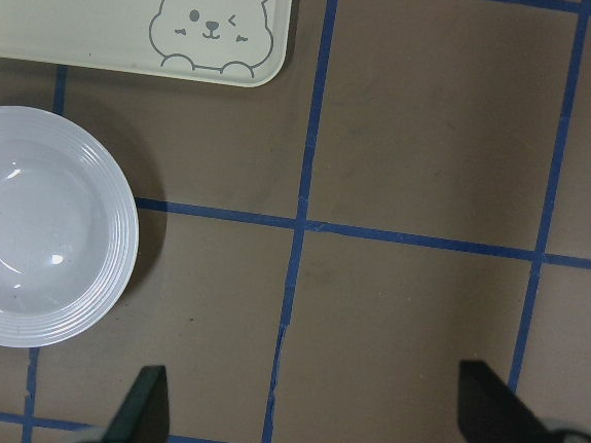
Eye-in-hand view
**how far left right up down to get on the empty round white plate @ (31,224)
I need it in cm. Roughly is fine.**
Left by 25 centimetres / up by 0 centimetres.

